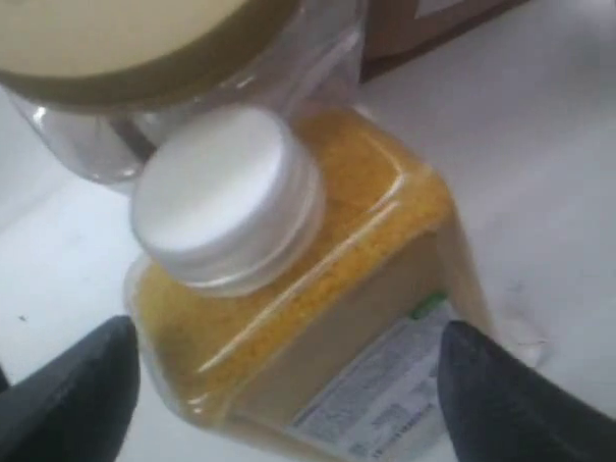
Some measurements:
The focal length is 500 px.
| sideways move to the yellow bottle | 0.3 cm right |
| Vertical direction from the gripper's centerline to the yellow bottle in wrist view | up |
| the yellow bottle depth value | 10.4 cm |
